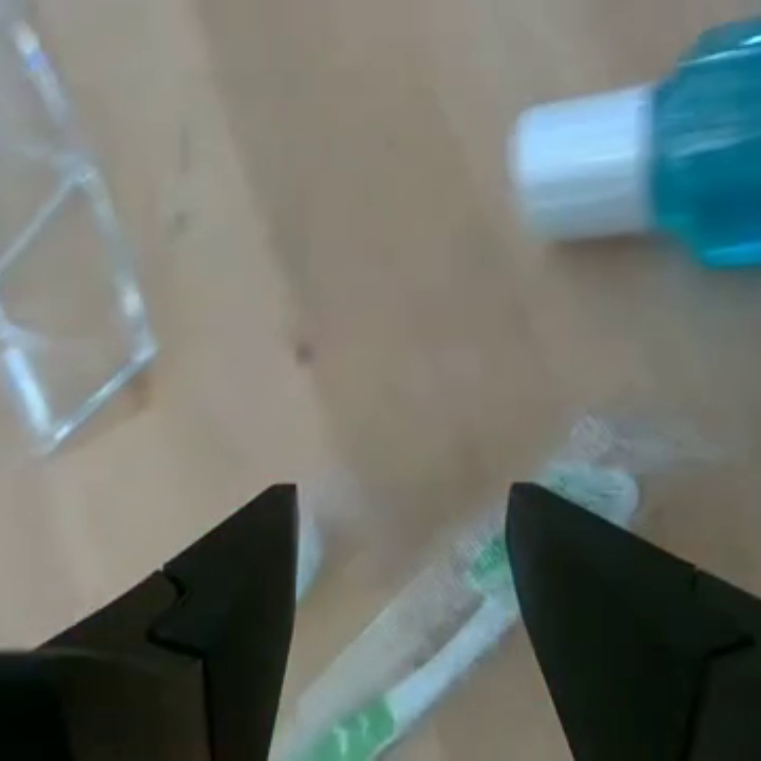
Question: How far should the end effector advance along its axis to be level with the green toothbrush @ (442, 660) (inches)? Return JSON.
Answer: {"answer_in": 0.5}

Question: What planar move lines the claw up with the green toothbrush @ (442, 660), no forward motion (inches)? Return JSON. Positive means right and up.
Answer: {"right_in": 0.4, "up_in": -1.7}

